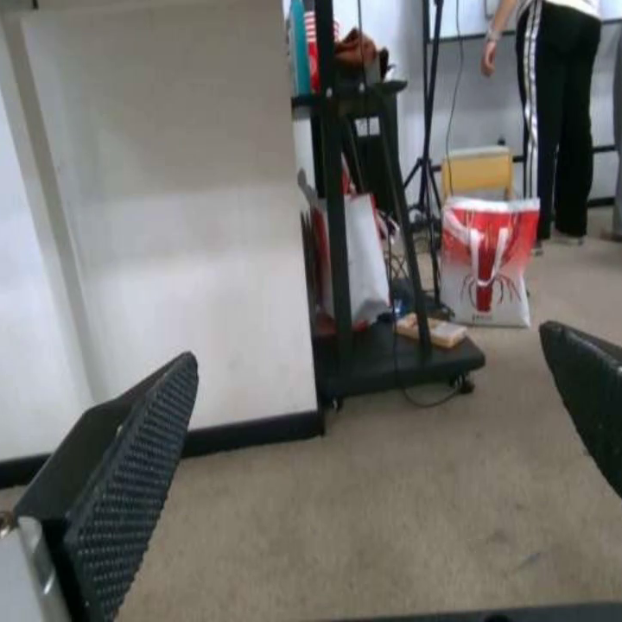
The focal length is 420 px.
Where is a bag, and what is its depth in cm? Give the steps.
Pixel: (487, 234)
Opposite edges: (441, 260), (528, 263)
Size in the image = √((528 − 441)² + (263 − 260)²) = 87 px
Actual size ≈ 26.4 cm
Distance = focal length × actual size ÷ size in the image = 420 × 26.4 ÷ 87 = 127.4 cm
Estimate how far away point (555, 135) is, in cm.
203.3
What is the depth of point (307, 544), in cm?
71.3
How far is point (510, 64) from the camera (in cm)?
281.4
